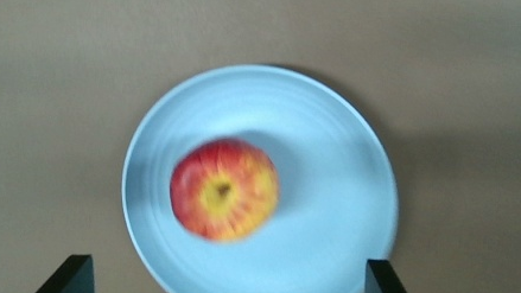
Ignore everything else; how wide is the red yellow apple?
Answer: Roughly 7.0 cm.
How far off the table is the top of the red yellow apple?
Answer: It reaches 6.8 cm.
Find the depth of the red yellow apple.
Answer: The camera is 28.9 cm from the red yellow apple.
